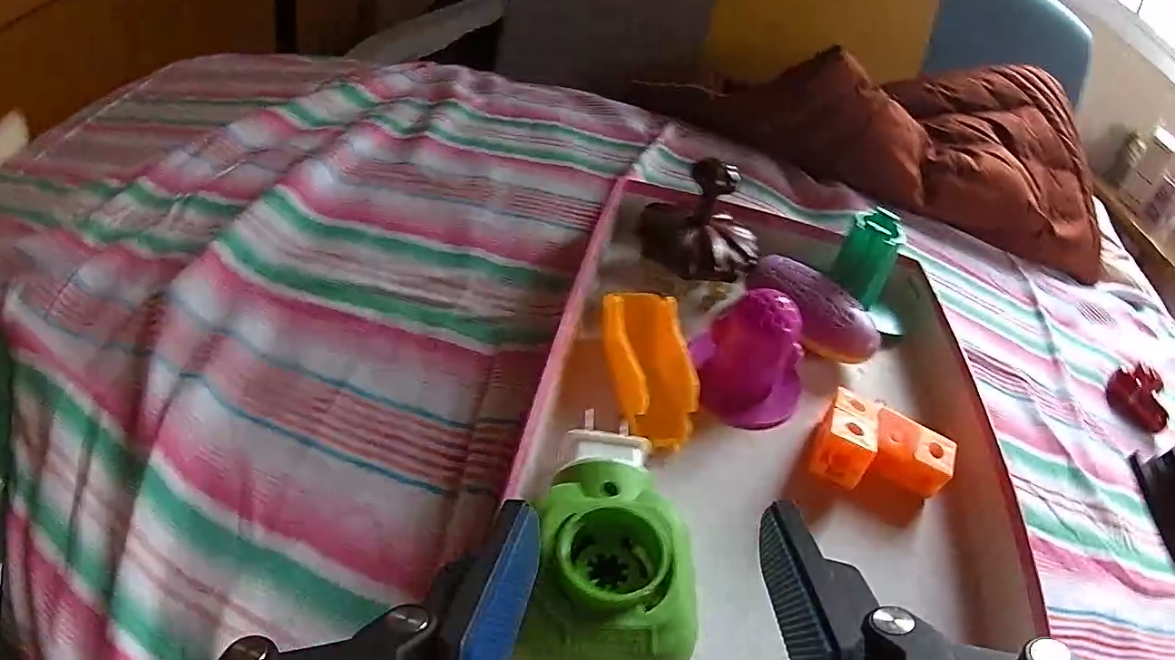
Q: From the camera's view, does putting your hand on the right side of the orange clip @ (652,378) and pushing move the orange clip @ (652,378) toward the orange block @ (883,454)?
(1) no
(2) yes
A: 1
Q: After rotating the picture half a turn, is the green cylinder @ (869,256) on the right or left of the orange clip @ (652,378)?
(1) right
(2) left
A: 2
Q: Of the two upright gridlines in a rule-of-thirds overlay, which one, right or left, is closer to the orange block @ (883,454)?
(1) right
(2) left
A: 1
